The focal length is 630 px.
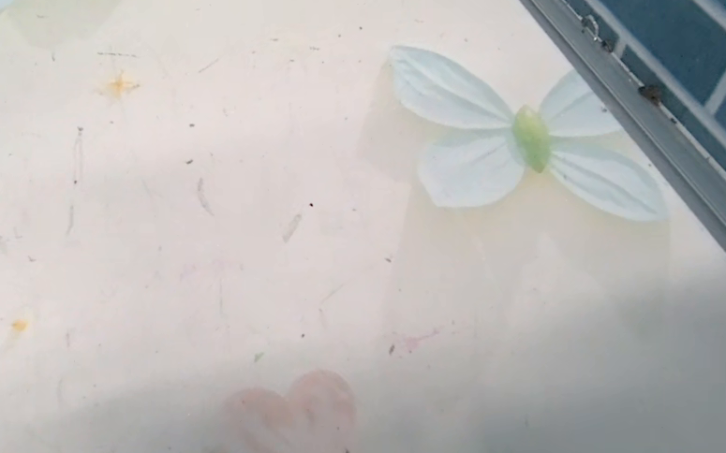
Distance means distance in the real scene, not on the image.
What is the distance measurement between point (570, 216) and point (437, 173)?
46 millimetres

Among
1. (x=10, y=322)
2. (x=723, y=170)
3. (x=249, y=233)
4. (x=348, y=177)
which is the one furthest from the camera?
(x=723, y=170)

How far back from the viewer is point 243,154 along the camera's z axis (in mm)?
225

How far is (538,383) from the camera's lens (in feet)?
0.622

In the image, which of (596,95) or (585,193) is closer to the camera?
(585,193)

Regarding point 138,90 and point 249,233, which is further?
point 138,90

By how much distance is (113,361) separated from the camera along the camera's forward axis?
0.174m

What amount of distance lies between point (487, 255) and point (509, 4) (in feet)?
0.440

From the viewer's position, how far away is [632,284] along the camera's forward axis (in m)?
0.214

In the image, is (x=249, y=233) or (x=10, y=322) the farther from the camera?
(x=249, y=233)

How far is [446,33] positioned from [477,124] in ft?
0.173

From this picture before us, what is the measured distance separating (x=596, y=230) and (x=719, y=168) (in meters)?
0.120

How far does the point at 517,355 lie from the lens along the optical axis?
0.194m

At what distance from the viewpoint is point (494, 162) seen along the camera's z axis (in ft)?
0.783

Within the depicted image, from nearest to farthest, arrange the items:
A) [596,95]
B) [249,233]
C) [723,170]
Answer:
1. [249,233]
2. [596,95]
3. [723,170]

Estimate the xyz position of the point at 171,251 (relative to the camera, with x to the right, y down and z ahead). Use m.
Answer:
(-0.062, 0.007, 0.198)

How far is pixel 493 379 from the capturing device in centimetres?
18.9

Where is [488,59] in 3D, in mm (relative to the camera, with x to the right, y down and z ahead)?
(51, -66, 272)

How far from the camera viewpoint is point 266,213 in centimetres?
21.1

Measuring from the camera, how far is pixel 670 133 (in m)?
0.305

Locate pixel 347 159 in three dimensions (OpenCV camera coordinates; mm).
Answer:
(-7, -23, 230)

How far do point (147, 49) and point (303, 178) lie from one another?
0.299 feet

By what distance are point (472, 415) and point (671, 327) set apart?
0.071 m
